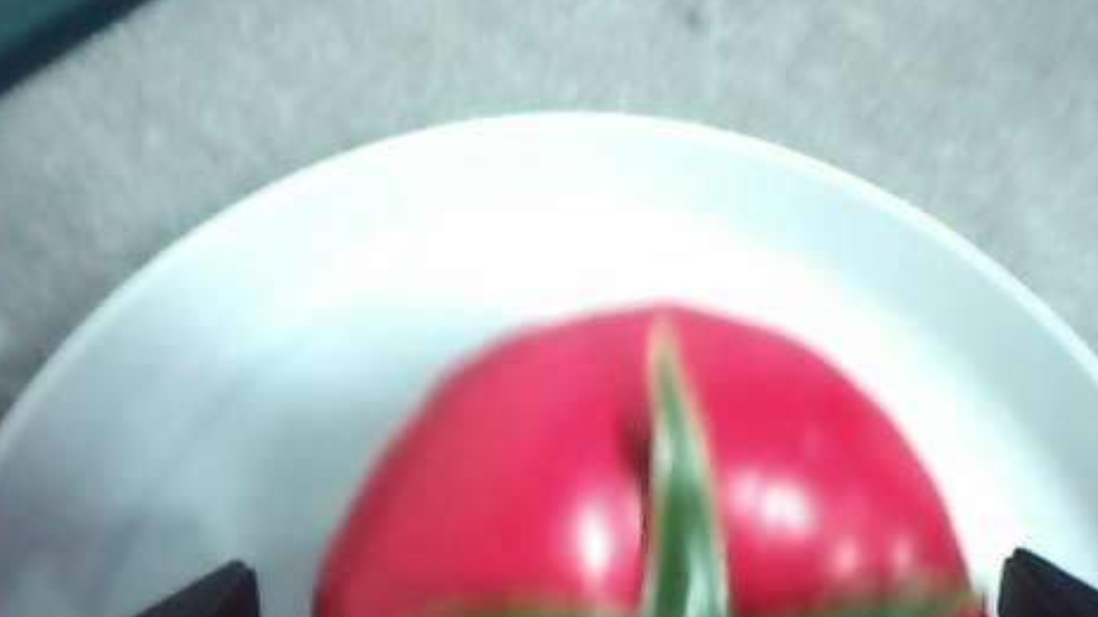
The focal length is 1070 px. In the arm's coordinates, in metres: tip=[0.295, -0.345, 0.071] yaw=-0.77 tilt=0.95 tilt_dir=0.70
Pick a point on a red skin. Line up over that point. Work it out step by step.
Red skin: at (564, 544)
Where the gripper would land: (641, 585)
Error right in the picture ≈ -0.011 m
Error up in the picture ≈ -0.006 m (as if seen from straight overhead; perspective puts the point's pixel above the landing spot)
Picture right, in the arm's axes = (cos(yaw), sin(yaw)) = (cos(-0.77), sin(-0.77)) = (0.718, -0.696)
Picture up, in the arm's axes = (-sin(yaw), cos(yaw)) = (0.696, 0.718)
Move = error right * picture right + error up * picture up = -0.011 * (0.718, -0.696) + (-0.006) * (0.696, 0.718) = (-0.012, 0.003) m
Goal = tip + move = (0.295, -0.345) + (-0.012, 0.003) = (0.283, -0.342) m
Length of the move = sqrt((-0.012)^2 + 0.003^2) = 0.012 m
Lined up already (within 0.02 m)? 0.012 < 0.02, so yes
